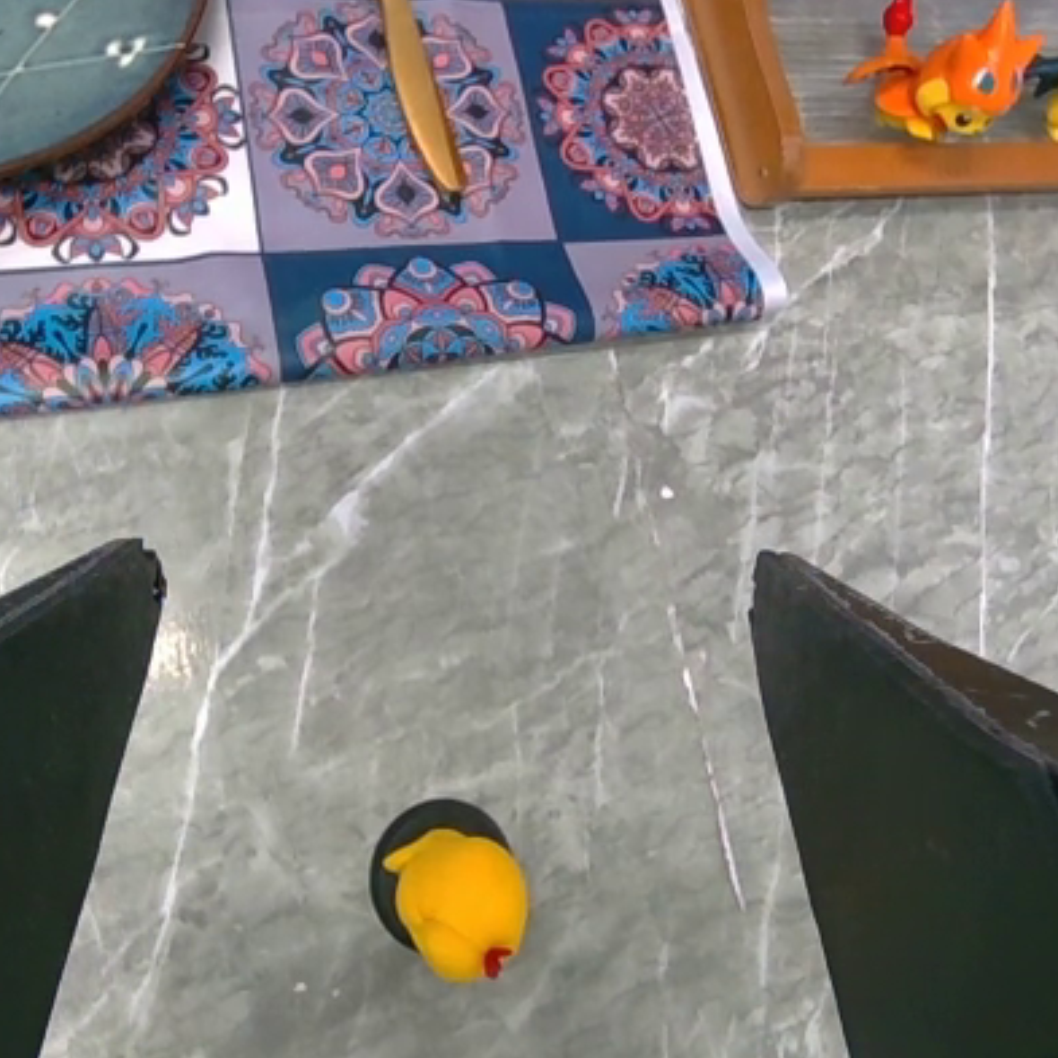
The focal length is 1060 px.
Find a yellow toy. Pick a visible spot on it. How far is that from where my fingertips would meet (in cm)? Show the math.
Where the fingertips would meet: at (452, 571), depth ≈ 14.9 cm
Yellow toy: at (448, 876), depth ≈ 29.0 cm
Forward = object depth − fingertip depth = 29.0 − 14.9 = 14.1 cm
Right of the fingertips ≈ -0.7 cm
Down from the fingertips ≈ 10.1 cm
Distance = √(forward² + right² + down²) = √(14.1² + (-0.7)² + 10.1²) = 17.4 cm
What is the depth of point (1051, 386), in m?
0.46
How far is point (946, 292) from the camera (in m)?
0.46
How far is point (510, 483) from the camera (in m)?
0.39
